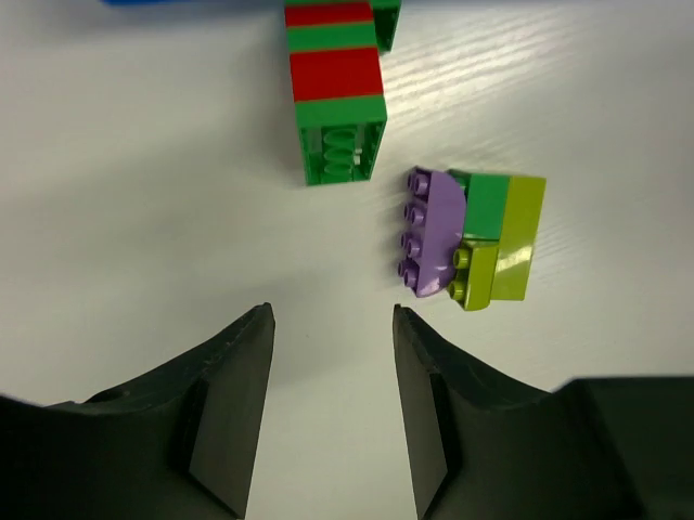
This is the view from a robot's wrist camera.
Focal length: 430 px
If the gripper was sweeping leftward in the camera view to line up with the purple brick located at (435, 211) and stopped now, which describes its error, overshot or stopped short?
overshot
For a viewer looking at a mirror reflection of this photo, which item sits on the left-hand side, the long green brick located at (352, 35) or the yellow-green brick located at (526, 190)?
the yellow-green brick
Suppose a haze effect is added that grows stronger toward the bottom of the picture; which of the long green brick located at (352, 35) or the purple brick located at (435, 211) looks hazier?
the purple brick
Filling the blank in 'the long green brick located at (352, 35) is to the ___ of the yellow-green brick located at (526, 190)', which word makes it false, right or left?
right
If you crop this photo from the bottom edge upward, is the yellow-green brick located at (526, 190) the last of the two to be cut away, compared with the long green brick located at (352, 35)?
no
